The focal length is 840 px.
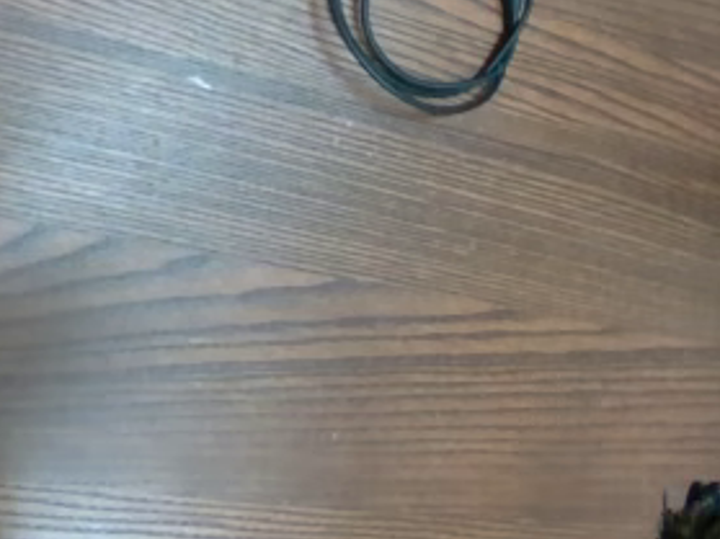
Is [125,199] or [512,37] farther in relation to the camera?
[512,37]

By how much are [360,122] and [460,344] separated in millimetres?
134

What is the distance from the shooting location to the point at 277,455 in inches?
17.01

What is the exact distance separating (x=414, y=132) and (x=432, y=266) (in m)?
0.072

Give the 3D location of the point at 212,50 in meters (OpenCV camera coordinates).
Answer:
(-0.071, -0.106, 0.395)

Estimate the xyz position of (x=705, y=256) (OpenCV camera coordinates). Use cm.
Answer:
(21.0, -0.8, 53.7)

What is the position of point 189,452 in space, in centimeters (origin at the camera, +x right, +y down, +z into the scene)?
(-8.5, 9.0, 41.2)

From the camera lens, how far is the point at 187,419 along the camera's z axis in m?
0.410

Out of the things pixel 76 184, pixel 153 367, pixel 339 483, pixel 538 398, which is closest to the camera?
pixel 76 184

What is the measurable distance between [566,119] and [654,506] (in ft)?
0.805

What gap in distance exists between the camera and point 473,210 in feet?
1.525

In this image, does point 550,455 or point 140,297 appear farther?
point 550,455

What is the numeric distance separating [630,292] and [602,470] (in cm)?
10.8

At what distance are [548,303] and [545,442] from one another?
0.081m

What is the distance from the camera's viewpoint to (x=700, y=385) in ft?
1.791

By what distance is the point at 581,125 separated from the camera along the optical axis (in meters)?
0.489

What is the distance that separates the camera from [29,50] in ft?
1.182

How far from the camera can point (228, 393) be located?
1.368 ft

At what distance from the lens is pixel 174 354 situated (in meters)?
0.403

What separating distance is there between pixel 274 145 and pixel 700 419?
32.6cm

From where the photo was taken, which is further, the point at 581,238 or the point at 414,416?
the point at 581,238

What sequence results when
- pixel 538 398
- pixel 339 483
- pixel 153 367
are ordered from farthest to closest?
pixel 538 398, pixel 339 483, pixel 153 367

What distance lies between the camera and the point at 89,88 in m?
0.373
